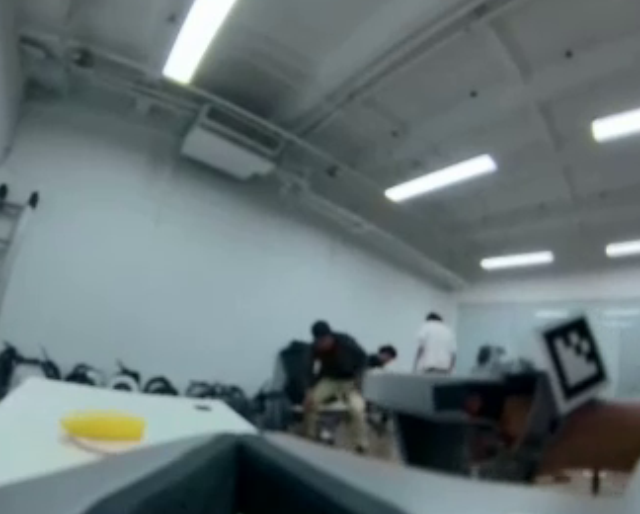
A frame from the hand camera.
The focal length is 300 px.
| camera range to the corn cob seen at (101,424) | 38 cm. |
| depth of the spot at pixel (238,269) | 355 cm. |
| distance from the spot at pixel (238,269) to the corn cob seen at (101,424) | 324 cm. |
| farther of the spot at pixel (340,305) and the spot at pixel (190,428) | The spot at pixel (340,305). |
